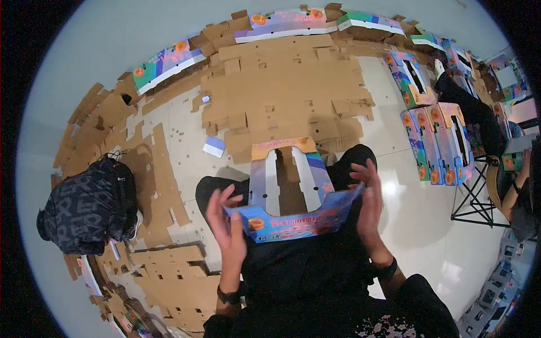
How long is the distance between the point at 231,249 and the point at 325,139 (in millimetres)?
605

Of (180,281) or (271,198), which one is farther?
(180,281)

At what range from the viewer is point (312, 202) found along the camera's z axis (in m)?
0.456

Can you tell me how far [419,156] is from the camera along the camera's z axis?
2.352ft

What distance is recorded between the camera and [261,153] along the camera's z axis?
64.5 centimetres

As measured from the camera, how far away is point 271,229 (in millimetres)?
399

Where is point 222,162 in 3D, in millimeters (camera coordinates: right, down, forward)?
(-270, -77, 787)

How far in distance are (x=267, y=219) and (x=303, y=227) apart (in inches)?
3.82

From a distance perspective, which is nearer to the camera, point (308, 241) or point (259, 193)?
point (308, 241)

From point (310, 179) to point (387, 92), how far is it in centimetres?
78.3

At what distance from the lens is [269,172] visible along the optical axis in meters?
0.567

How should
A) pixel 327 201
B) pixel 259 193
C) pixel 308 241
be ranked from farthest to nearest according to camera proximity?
pixel 259 193 > pixel 308 241 > pixel 327 201

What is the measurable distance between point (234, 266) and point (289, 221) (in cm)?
16.0

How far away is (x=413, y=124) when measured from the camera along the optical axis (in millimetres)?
691

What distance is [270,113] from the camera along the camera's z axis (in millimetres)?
726

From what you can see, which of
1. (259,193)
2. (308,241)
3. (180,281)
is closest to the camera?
(308,241)

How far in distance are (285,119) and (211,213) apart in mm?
544

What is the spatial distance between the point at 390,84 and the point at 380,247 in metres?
0.968

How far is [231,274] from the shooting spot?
319mm

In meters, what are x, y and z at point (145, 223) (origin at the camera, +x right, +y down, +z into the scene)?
(-0.790, 0.262, 0.766)

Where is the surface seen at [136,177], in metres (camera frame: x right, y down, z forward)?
(-0.859, -0.005, 0.773)

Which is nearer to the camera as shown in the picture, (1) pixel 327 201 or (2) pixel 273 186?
(1) pixel 327 201

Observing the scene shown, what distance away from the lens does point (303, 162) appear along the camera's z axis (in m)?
0.582
